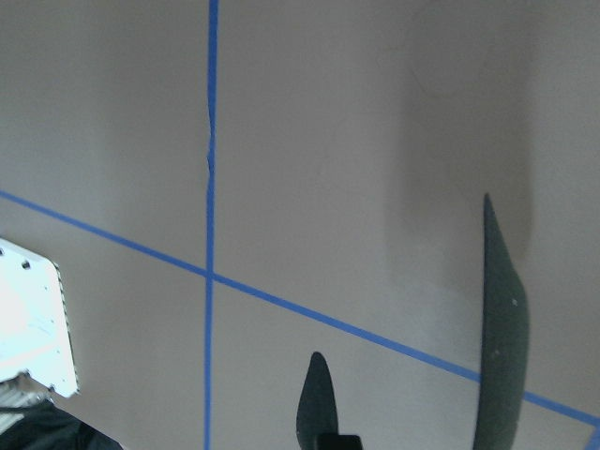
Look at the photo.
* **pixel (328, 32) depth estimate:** 348 mm
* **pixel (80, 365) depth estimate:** 679 mm
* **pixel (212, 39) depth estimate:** 384 mm
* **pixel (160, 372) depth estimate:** 594 mm
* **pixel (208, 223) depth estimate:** 462 mm
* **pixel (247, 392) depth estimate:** 529 mm
